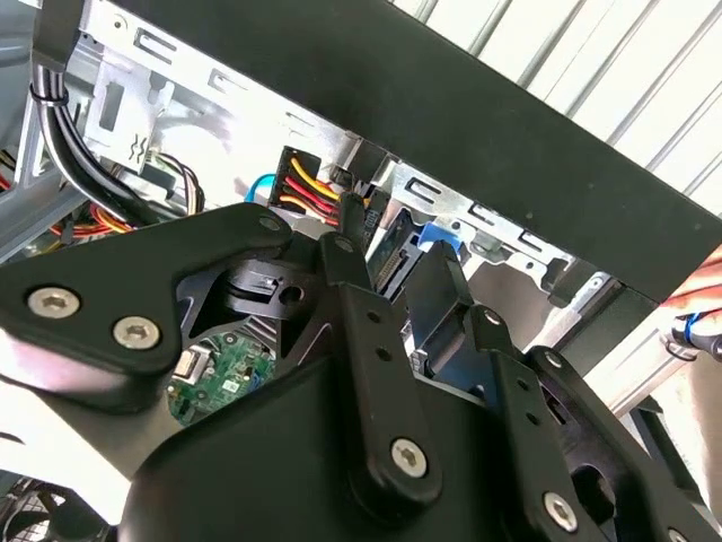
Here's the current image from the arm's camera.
Farther one, the surface at (230, 276) or the surface at (470, 525)? -> the surface at (230, 276)
Farther one, the surface at (702, 173) or the surface at (451, 322)? -> the surface at (702, 173)
Farther one, the surface at (270, 464) or the surface at (517, 311)? -> the surface at (517, 311)
Tell me the distance from the viewpoint to the surface at (245, 396). Measure in m. -> 0.071 m
